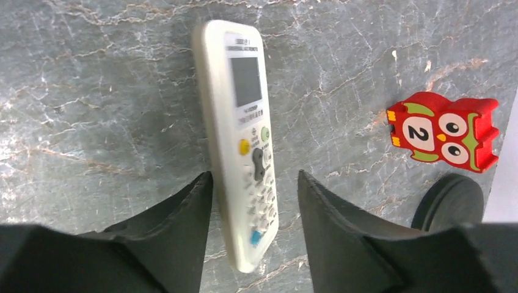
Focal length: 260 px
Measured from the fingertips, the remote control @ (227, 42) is 2.9 inches away.
